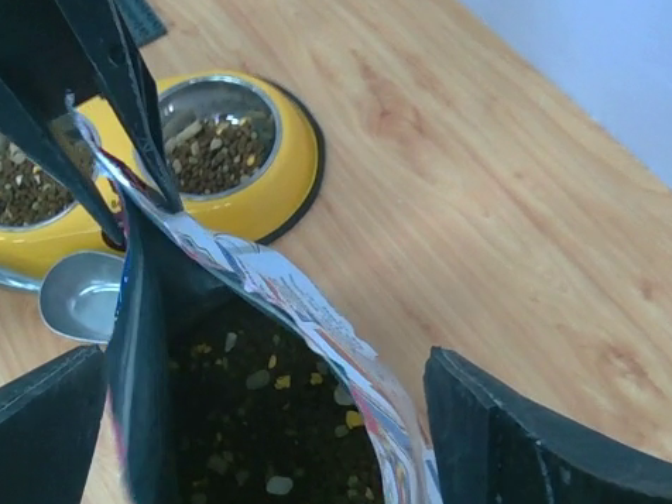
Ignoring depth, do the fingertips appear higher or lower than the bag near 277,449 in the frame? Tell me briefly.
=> The fingertips are higher in the frame.
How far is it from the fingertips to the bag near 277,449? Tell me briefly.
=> Around 237 mm to the bag near 277,449.
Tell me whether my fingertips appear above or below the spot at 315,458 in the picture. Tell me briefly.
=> In the picture, the fingertips are above the spot at 315,458.
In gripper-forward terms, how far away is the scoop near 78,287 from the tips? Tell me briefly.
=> Around 269 mm to go.
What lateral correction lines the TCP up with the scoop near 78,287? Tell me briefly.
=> Looks like 179 mm left.
